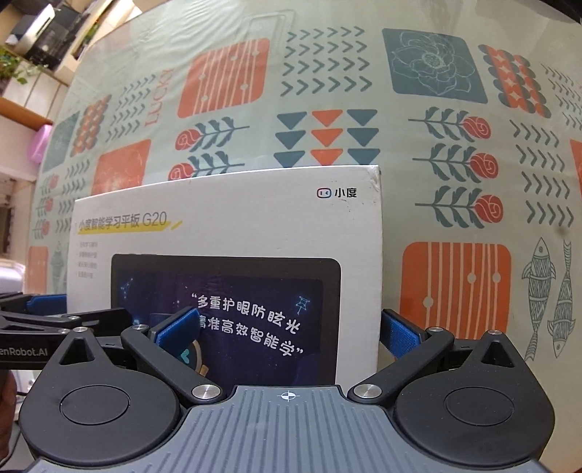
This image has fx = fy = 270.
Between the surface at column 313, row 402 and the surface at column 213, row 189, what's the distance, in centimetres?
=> 11.7 centimetres.
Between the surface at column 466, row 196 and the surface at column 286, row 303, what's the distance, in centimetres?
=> 17.3 centimetres.
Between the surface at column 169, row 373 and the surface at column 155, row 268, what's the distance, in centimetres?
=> 9.8 centimetres.
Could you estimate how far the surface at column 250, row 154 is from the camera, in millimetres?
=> 233 millimetres.
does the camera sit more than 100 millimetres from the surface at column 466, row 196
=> Yes.
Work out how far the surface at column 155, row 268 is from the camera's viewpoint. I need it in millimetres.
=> 146 millimetres.
